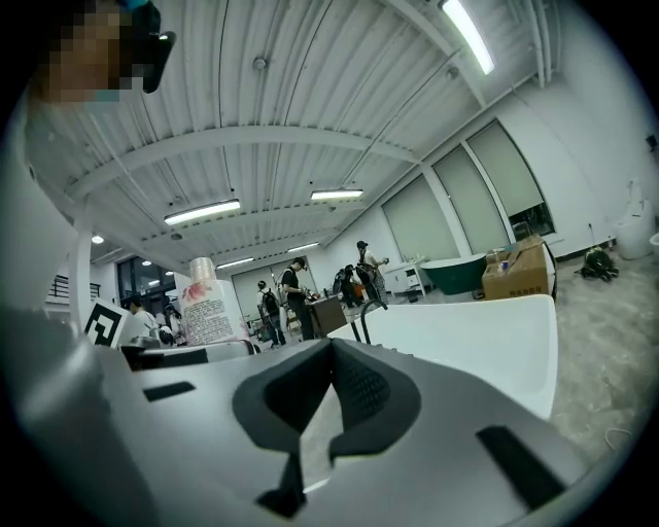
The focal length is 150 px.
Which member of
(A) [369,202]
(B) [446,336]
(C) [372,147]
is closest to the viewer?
(B) [446,336]

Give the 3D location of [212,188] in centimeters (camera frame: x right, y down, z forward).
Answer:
(-189.3, -120.0, 196.9)

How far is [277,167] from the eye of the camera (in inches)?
84.98

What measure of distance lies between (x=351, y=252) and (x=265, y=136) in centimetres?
472.0

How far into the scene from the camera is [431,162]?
8.892 feet

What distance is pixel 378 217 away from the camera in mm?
4563

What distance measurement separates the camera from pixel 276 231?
4470 millimetres

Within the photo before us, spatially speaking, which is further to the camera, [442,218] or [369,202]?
[369,202]

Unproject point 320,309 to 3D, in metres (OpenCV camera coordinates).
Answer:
(-0.196, 0.774, 2.617)

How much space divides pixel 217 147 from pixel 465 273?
162.99 inches

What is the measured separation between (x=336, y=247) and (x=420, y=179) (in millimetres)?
3948

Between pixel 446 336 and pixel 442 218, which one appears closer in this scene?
pixel 446 336

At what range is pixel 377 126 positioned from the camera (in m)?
1.898

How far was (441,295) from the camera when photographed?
2798 millimetres

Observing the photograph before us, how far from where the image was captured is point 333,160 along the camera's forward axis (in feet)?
8.001

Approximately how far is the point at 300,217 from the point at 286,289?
2418 millimetres

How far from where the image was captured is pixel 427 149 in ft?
8.090
